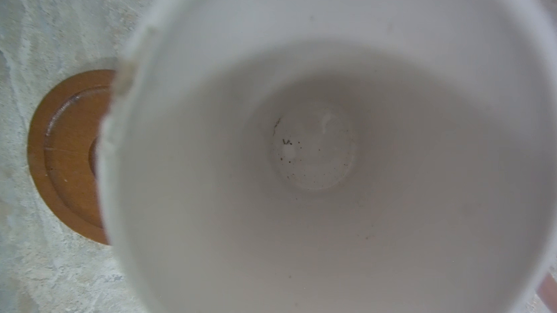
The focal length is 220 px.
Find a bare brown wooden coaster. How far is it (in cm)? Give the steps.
Pixel: (72, 109)
Opposite edges: (66, 225), (72, 76)
Apparent size = sqrt((72 - 66)^2 + (225 - 76)^2) = 149 px
True size ≈ 9.3 cm
Distance from the camera = focal length * true size / apparent size = 220 * 9.3 / 149 = 13.7 cm
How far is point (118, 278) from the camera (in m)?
0.171
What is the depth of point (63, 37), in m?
0.145
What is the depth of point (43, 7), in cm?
14.2
